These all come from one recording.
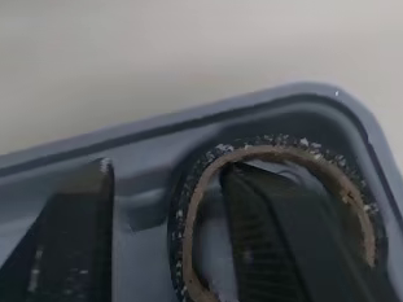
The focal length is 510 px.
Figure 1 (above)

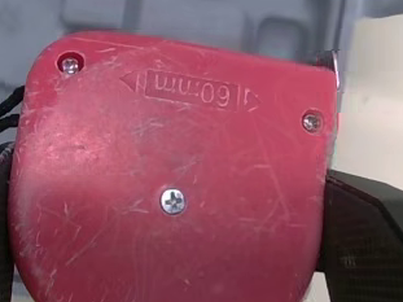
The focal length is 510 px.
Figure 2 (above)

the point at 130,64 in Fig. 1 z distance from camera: 14 centimetres
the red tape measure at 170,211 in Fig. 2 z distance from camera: 9 centimetres
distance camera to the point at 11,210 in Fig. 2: 8 centimetres
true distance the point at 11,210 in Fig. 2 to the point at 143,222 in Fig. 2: 2 centimetres
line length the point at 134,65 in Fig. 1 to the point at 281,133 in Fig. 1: 5 centimetres
